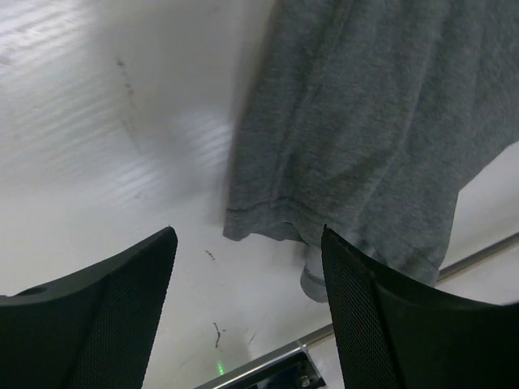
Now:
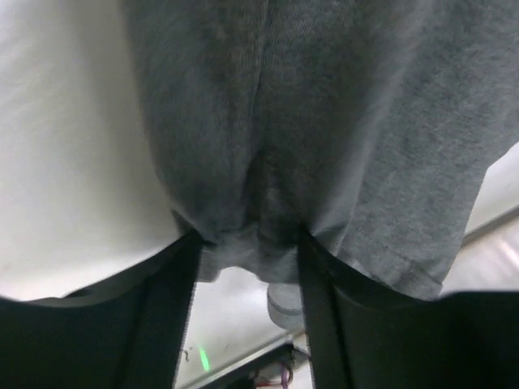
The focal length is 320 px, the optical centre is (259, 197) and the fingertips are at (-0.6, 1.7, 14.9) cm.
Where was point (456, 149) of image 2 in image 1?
[442, 149]
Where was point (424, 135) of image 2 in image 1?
[421, 138]
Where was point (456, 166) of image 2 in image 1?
[443, 163]
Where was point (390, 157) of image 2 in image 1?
[400, 156]
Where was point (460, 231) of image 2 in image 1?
[449, 220]
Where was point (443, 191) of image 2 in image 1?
[435, 184]
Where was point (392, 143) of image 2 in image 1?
[401, 146]
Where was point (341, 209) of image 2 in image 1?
[363, 199]
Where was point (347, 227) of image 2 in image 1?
[366, 217]
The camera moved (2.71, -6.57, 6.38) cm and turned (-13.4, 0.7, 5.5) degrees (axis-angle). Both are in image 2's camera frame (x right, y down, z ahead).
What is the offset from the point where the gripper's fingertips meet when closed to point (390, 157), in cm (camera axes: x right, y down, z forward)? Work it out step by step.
Same point in image 1: (400, 156)
Lens distortion: small
Corrected for the turn = (400, 156) rotated by (13.4, -0.7, -5.5) degrees = (396, 62)
Shift in y = 62 - 157 = -95 px
Pixels from centre = 62 - 197 = -135 px
Depth = (focal length · move down - pixels from centre · move ahead) / shift = (320 · (-6.57) - (-135) · 6.38) / (-95) = (-2102.4 - (-861.3)) / (-95) = -1241.1 / (-95) = 13.1 cm
Right of the camera = (x - centre x) · depth / focal length = (390 - 259) · 13.1 / 320 = 5.4 cm
Down from the camera = (y - centre y) · depth / focal length = (157 - 197) · 13.1 / 320 = -1.6 cm
From the fingertips = (right, down, depth) - fingertips = (5.4, -1.6, 13.1) - (-0.6, 1.7, 14.9) = (6.0, -3.3, -1.8) cm
Between the fingers? no
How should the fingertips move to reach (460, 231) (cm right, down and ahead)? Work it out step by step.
Same point in image 1: (449, 220)
Lens distortion: small
Corrected for the turn = (449, 220) rotated by (13.4, -0.7, -5.5) degrees = (445, 126)
Shift in y = 126 - 231 = -105 px
Pixels from centre = 126 - 197 = -71 px
Depth = (focal length · move down - pixels from centre · move ahead) / shift = (320 · (-6.57) - (-71) · 6.38) / (-105) = (-2102.4 - (-452.98)) / (-105) = -1649.42 / (-105) = 15.7 cm
Right of the camera = (x - centre x) · depth / focal length = (460 - 259) · 15.7 / 320 = 9.9 cm
Down from the camera = (y - centre y) · depth / focal length = (231 - 197) · 15.7 / 320 = 1.7 cm
From the fingertips = (right, down, depth) - fingertips = (9.9, 1.7, 15.7) - (-0.6, 1.7, 14.9) = (10.5, 0.0, 0.8) cm
Between the fingers? no
